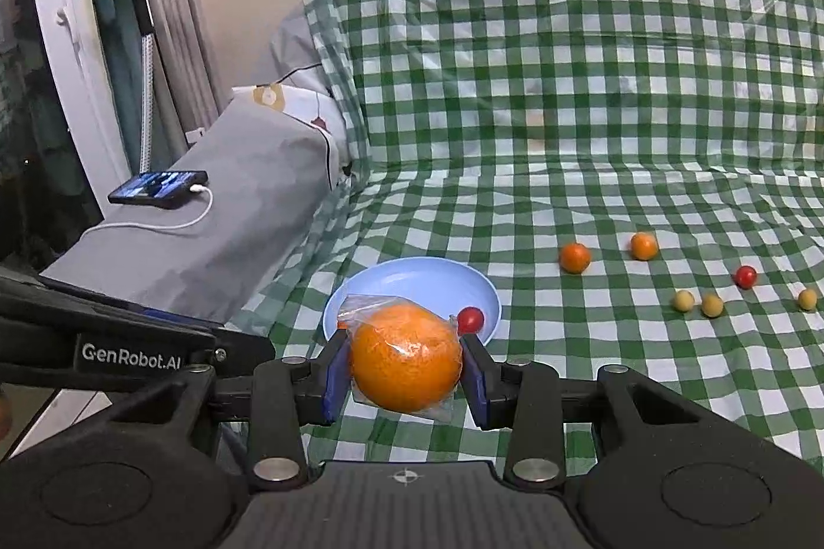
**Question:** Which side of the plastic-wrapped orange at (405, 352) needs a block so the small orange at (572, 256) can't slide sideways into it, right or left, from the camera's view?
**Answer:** right

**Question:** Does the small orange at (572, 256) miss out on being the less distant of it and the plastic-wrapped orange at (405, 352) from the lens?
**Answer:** yes

